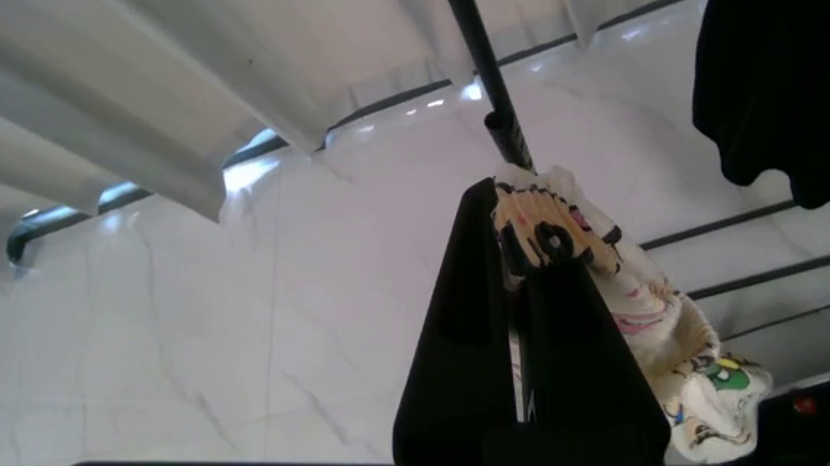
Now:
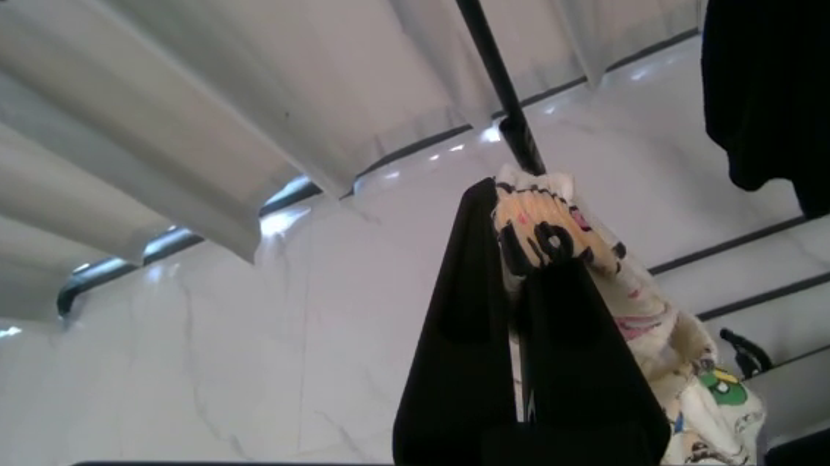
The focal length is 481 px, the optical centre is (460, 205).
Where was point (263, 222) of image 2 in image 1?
[227, 175]
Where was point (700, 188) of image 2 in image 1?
[686, 164]
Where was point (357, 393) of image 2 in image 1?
[326, 358]
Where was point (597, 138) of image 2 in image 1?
[584, 103]
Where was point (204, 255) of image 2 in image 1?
[165, 207]
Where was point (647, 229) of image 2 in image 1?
[629, 205]
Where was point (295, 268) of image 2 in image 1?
[263, 226]
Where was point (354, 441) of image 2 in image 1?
[323, 406]
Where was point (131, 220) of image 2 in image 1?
[82, 169]
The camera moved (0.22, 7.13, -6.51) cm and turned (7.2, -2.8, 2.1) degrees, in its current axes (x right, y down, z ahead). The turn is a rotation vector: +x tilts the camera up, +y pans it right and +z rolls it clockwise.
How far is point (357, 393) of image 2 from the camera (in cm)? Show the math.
In image 1: (326, 358)
Lens distortion: small
With the camera's turn undone = (326, 358) rotated by (-7.2, 2.8, -2.1) degrees = (352, 430)
Parallax in y = 430 − 393 = 37 px
Pixels from centre = 430 − 205 = 225 px
Depth = (focal length × move down − pixels from centre × move ahead) / parallax = (481 × 7.13 − 225 × (-6.51)) / 37 = (3429.53 − (-1464.75)) / 37 = 4894.28 / 37 = 132.3 cm
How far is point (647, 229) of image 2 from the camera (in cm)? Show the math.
In image 1: (629, 205)
Lens distortion: small
With the camera's turn undone = (629, 205) rotated by (-7.2, 2.8, -2.1) degrees = (658, 260)
Parallax in y = 260 − 229 = 31 px
Pixels from centre = 260 − 205 = 55 px
Depth = (focal length × move down − pixels from centre × move ahead) / parallax = (481 × 7.13 − 55 × (-6.51)) / 31 = (3429.53 − (-358.05)) / 31 = 3787.58 / 31 = 122.2 cm
